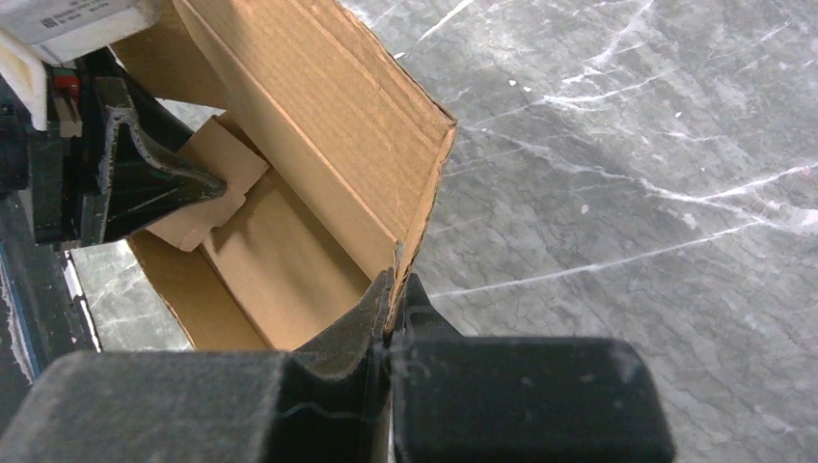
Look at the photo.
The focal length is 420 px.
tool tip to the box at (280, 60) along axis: 5.8 centimetres
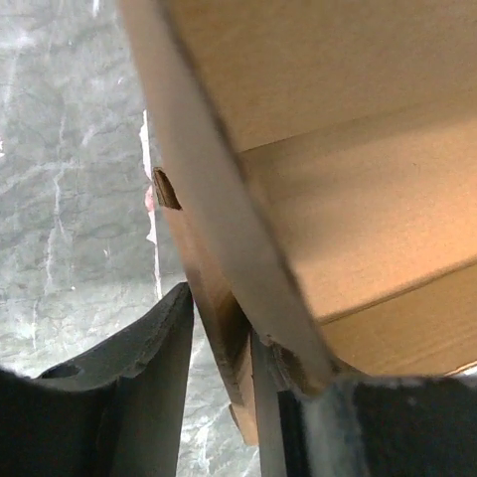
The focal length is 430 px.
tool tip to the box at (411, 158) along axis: 6.0 centimetres
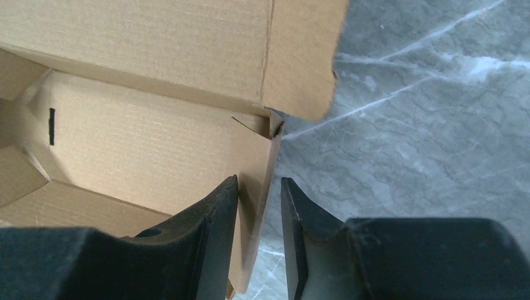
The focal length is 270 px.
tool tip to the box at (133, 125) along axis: 5.6 centimetres
